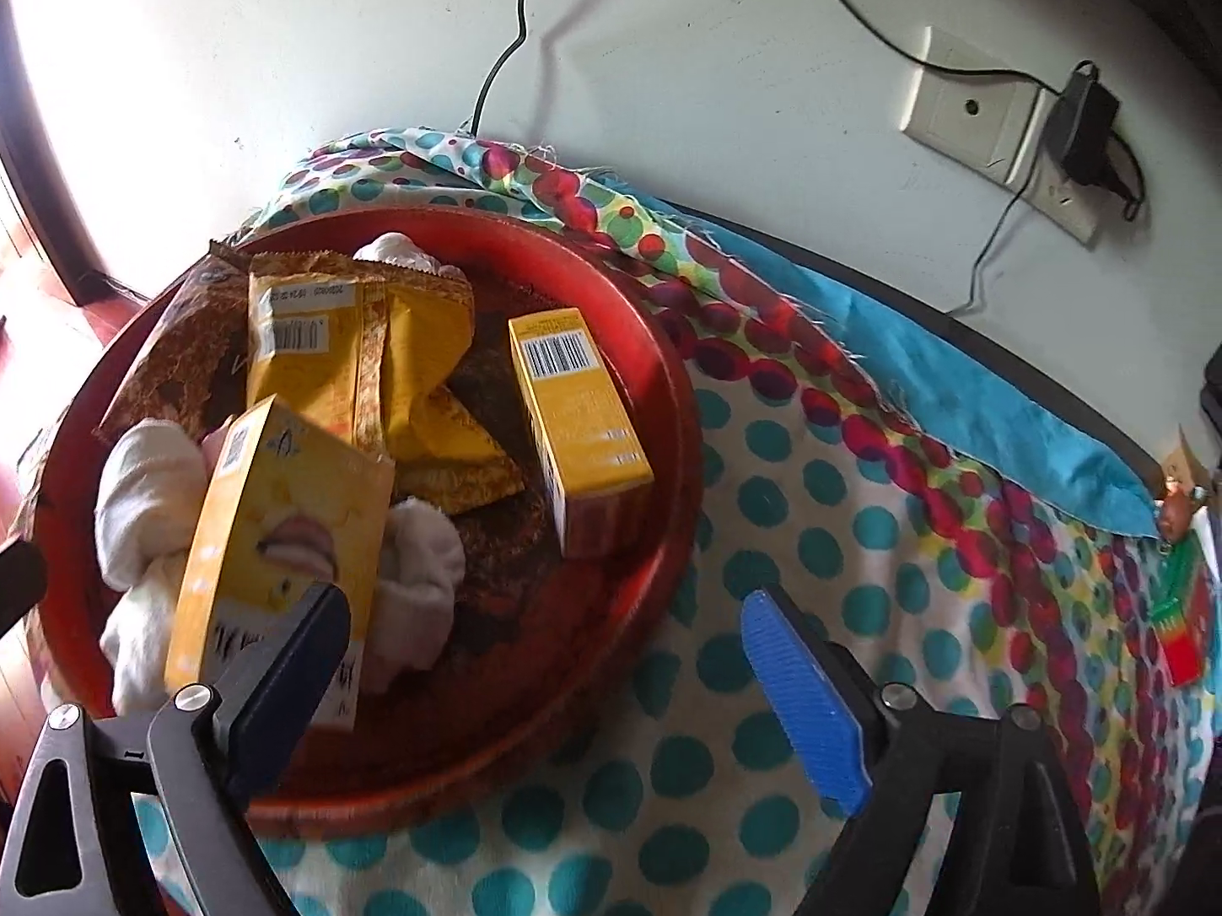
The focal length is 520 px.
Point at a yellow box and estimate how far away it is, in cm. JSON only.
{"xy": [578, 415], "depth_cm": 17.6}
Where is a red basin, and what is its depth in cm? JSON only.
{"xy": [675, 411], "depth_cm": 19.5}
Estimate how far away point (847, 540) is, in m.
0.203
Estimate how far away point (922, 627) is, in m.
0.176
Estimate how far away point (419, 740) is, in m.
0.157
